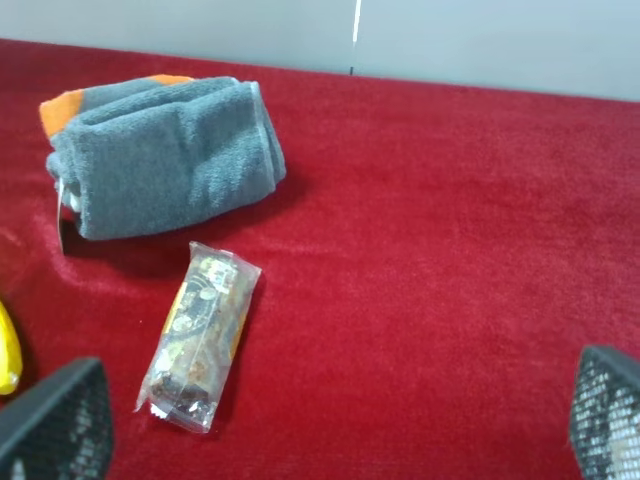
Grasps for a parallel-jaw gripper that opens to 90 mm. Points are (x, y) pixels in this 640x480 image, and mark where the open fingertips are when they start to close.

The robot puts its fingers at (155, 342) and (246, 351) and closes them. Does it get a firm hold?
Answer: Yes

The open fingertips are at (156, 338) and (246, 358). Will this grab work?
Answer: Yes

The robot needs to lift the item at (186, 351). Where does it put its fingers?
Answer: [[143, 349], [263, 318]]

